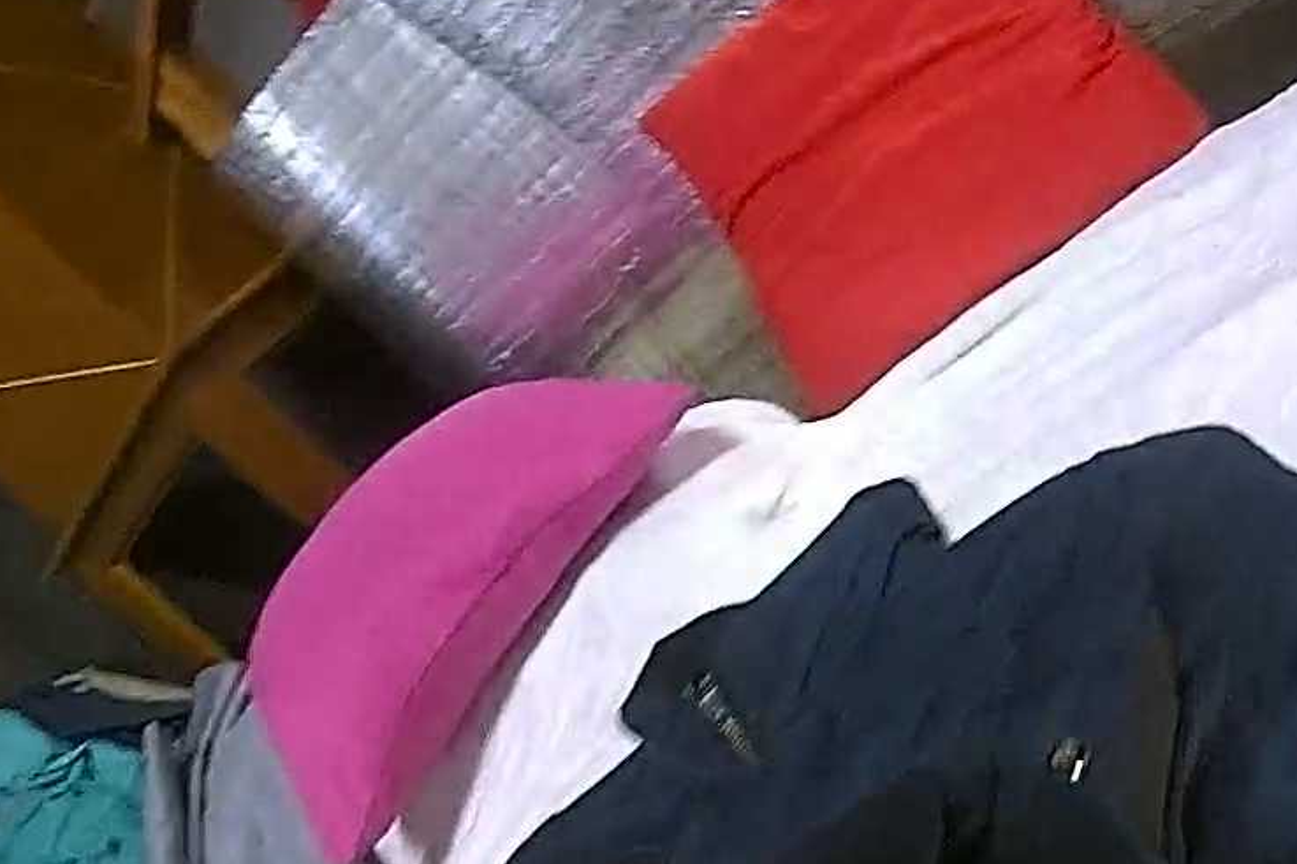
Question: Estimate the distance from the camera to the red pillow at (938, 101). No need to be exact.
Answer: About 31 inches.

Question: Give the true size of the pink cushion at (410, 592) along its longest axis. No need to be exact.
Answer: About 14 inches.

Question: Checking: how far is the pink cushion at (410, 592) from my camera right now? No need to be exact.
Answer: About 28 inches.

